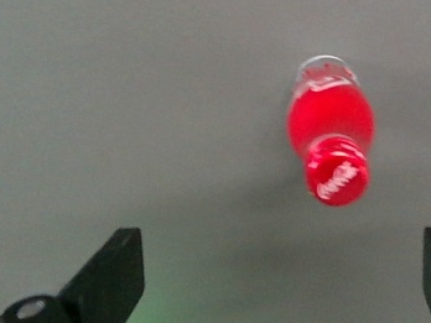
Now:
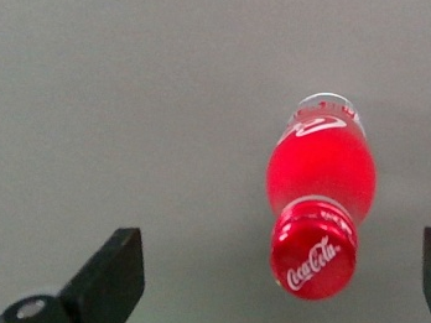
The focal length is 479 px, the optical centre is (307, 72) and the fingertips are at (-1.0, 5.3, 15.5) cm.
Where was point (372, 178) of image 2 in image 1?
[372, 126]
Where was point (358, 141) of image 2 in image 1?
[361, 96]
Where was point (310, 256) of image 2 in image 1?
[334, 174]
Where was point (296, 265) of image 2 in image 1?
[324, 181]
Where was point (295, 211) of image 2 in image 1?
[321, 145]
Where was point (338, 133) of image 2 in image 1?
[346, 88]
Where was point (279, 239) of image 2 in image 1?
[308, 166]
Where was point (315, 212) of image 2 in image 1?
[336, 144]
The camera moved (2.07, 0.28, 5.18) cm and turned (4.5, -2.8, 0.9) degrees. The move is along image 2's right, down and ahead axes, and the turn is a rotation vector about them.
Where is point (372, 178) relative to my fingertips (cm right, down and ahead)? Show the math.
Same point in image 1: (372, 126)
Lens distortion: small
With the camera's turn undone = (372, 126) rotated by (-4.5, 2.8, -0.9) degrees = (398, 164)
Disparity in x = 398 − 372 = 26 px
Pixels from centre = 398 − 307 = 91 px
Depth = (focal length × move right − pixels from centre × move ahead) / disparity = (479 × 2.07 − 91 × 5.18) / 26 = (991.53 − 471.38) / 26 = 520.15 / 26 = 20.0 cm
Right of the camera = (x − centre x) × depth / focal length = (372 − 307) × 20.0 / 479 = 2.7 cm
Down from the camera = (y − centre y) × depth / focal length = (178 − 72) × 20.0 / 479 = 4.4 cm
Offset = (right, down, depth) − fingertips = (2.7, 4.4, 20.0) − (-1.0, 5.3, 15.5) = (3.7, -0.9, 4.5) cm
Between the fingers? no
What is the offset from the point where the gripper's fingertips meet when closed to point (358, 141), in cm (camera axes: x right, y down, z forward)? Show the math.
Same point in image 1: (361, 96)
Lens distortion: small
With the camera's turn undone = (361, 96) rotated by (-4.5, 2.8, -0.9) degrees = (386, 133)
Disparity in x = 386 − 358 = 28 px
Pixels from centre = 386 − 307 = 79 px
Depth = (focal length × move right − pixels from centre × move ahead) / disparity = (479 × 2.07 − 79 × 5.18) / 28 = (991.53 − 409.22) / 28 = 582.31 / 28 = 20.8 cm
Right of the camera = (x − centre x) × depth / focal length = (358 − 307) × 20.8 / 479 = 2.2 cm
Down from the camera = (y − centre y) × depth / focal length = (141 − 72) × 20.8 / 479 = 3.0 cm
Offset = (right, down, depth) − fingertips = (2.2, 3.0, 20.8) − (-1.0, 5.3, 15.5) = (3.2, -2.3, 5.3) cm
Between the fingers? no
